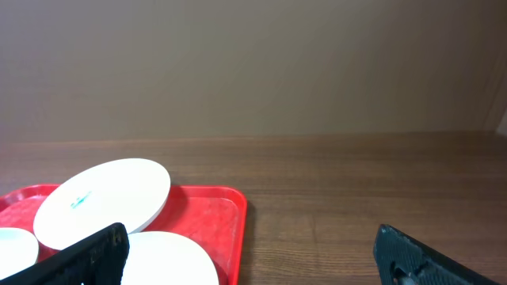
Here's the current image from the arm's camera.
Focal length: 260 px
**Which way is the white plate at (116, 192) from the fingertips, left or right, and how far (centimetres)? Format: JSON Positive means left.**
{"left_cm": 22.2}

**would 20 centimeters of forward travel leave the gripper short of the white plate at (116, 192)
Format: JSON**
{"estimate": true}

